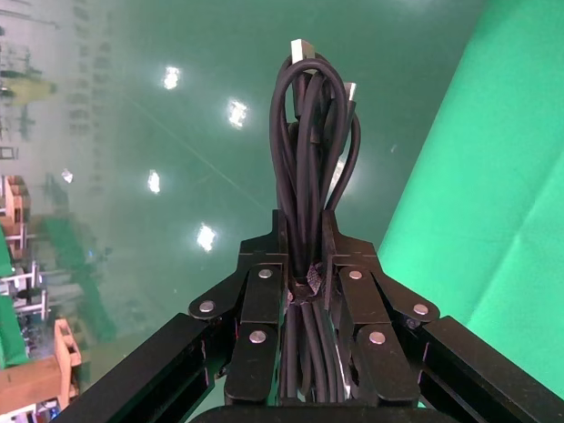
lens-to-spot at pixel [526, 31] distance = 31.9 cm
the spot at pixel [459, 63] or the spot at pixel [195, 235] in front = the spot at pixel [459, 63]
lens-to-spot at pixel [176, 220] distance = 79.3 cm
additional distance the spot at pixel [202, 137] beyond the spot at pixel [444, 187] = 30.4 cm
